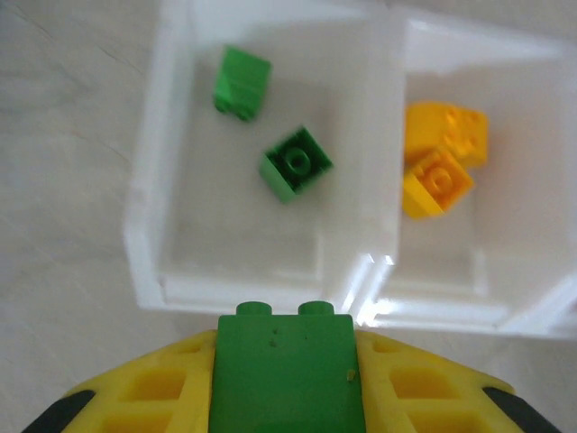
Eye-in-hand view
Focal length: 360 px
Jaw opening for the green lego @ (297, 161), in mm? Number only.
30
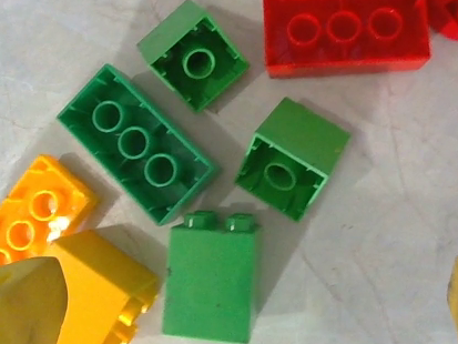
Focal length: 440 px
Jaw opening for the small green studded plastic brick @ (186, 50), in mm? Number only.
39
